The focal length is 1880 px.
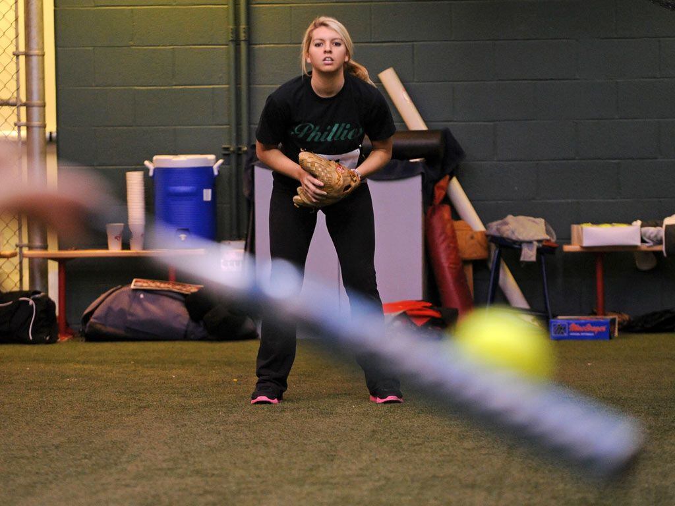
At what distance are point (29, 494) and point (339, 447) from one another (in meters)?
1.17

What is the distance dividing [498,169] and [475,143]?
224 millimetres

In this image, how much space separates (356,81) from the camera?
6711 millimetres

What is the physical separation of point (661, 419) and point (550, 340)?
4934 millimetres

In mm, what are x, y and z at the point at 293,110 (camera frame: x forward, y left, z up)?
(6566, 153, 498)

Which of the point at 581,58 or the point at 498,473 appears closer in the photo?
the point at 498,473

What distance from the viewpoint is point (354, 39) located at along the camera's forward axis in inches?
483

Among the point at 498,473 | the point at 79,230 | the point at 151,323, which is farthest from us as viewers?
the point at 151,323

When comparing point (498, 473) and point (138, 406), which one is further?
point (138, 406)

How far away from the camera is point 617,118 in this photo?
480 inches

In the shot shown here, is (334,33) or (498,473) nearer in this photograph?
(498,473)

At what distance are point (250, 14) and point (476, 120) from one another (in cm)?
163

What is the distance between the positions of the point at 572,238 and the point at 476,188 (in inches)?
29.8

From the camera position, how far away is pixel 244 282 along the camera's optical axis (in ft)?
37.0

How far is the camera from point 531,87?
1223 cm

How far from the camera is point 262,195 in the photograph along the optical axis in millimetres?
11000

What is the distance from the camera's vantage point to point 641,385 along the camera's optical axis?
24.5 ft

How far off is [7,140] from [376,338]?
3353 millimetres

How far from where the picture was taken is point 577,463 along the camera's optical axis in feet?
15.8

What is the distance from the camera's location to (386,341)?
700cm

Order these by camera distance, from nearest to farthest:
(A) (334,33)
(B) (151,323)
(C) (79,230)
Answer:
1. (C) (79,230)
2. (A) (334,33)
3. (B) (151,323)

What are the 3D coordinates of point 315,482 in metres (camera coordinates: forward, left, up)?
(4.48, 0.05, -0.55)

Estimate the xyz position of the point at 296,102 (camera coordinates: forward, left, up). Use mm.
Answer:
(6566, 141, 526)
